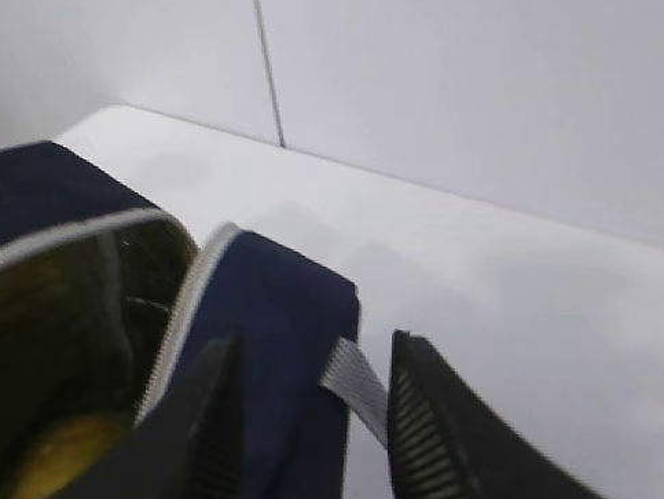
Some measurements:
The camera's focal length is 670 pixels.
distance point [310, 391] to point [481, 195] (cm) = 38.3
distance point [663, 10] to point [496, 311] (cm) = 21.1
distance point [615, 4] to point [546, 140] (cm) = 11.0
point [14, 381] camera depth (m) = 0.326
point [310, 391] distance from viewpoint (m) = 0.202
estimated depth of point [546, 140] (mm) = 479
